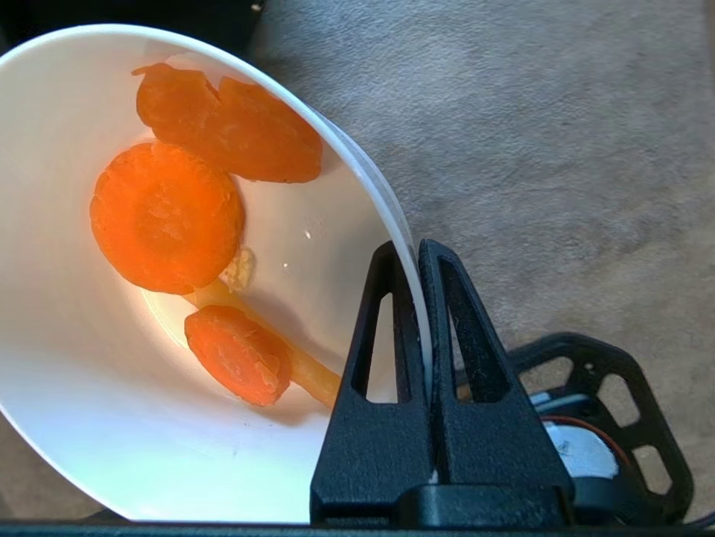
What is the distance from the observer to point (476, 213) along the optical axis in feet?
2.625

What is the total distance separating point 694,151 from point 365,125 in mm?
529

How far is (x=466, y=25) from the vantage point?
71.5 cm

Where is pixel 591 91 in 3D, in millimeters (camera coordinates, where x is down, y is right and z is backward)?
(-276, 366, -731)

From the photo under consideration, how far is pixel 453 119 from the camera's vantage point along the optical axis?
2.496 ft

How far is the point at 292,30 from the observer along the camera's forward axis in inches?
29.03

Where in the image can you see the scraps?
(166,216)

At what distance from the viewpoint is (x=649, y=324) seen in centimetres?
82.3

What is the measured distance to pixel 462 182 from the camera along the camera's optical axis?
78.8cm

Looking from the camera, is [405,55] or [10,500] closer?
[405,55]

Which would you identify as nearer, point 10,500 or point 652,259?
point 652,259

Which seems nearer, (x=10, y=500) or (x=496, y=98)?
(x=496, y=98)

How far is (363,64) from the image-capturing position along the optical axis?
0.735m

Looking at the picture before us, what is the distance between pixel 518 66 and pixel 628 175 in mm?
252

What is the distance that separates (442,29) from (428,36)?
0.073 feet

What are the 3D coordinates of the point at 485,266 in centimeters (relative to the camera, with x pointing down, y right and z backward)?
(-0.3, 22.2, -82.4)

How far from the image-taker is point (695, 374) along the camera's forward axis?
0.843 m

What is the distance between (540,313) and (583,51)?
16.90 inches
